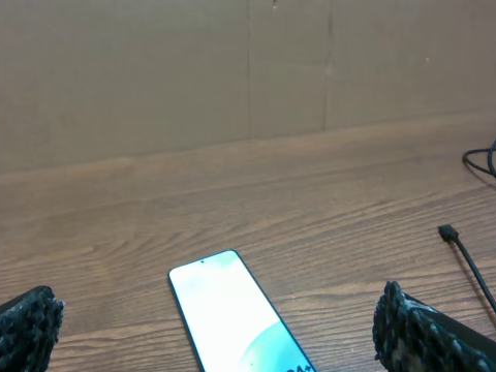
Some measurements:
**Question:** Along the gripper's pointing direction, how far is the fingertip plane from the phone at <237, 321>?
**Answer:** 13.0 cm

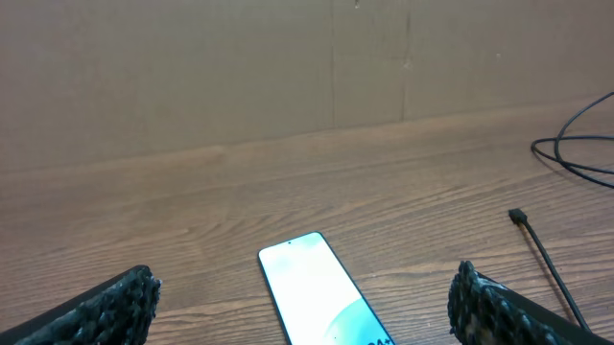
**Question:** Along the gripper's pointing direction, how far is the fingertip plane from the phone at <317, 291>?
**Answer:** 13.8 cm

